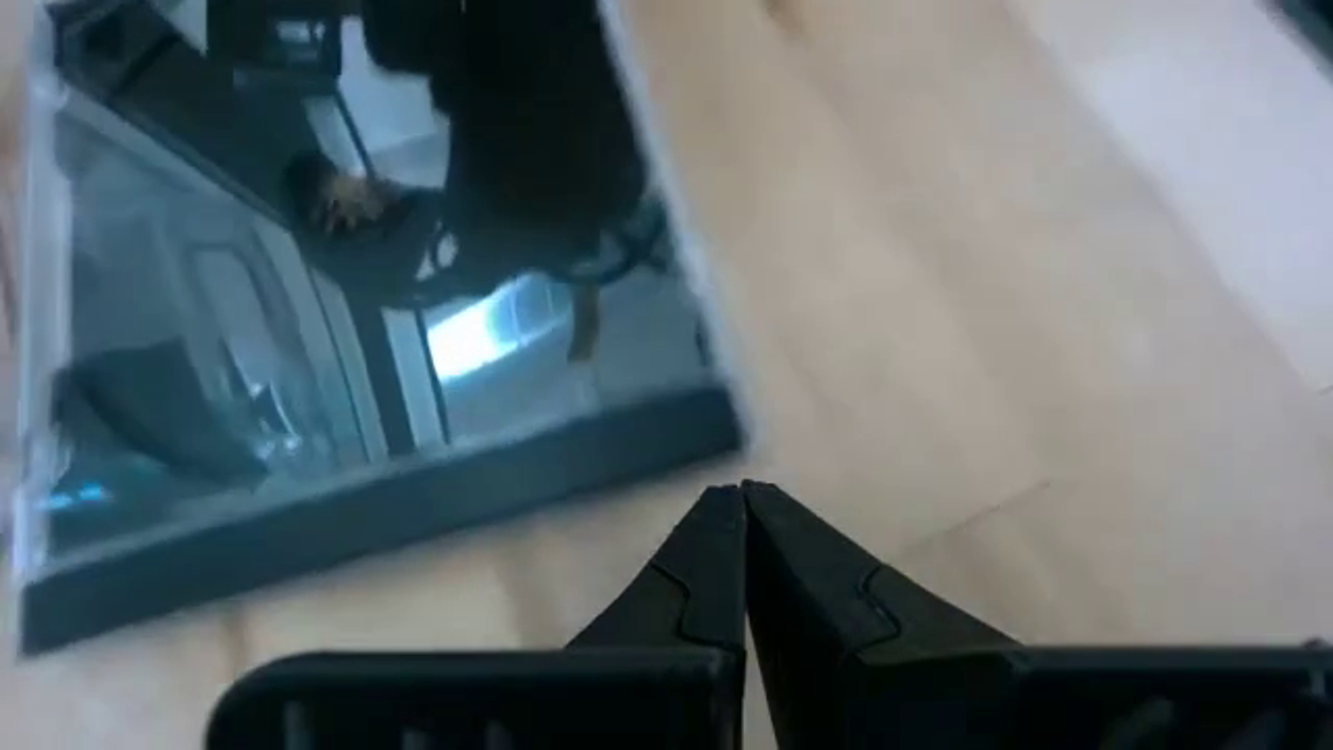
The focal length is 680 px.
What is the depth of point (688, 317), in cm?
12.5
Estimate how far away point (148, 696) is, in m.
0.114
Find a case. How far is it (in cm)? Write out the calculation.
Position in the image: (367, 326)
Opposite edges: (21, 334), (644, 154)
Apparent span = √((644 - 21)² + (334 - 154)²) = 648 px
True span ≈ 12.8 cm
Depth = focal length × true span / apparent span = 680 × 12.8 / 648 = 13.4 cm
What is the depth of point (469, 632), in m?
0.113
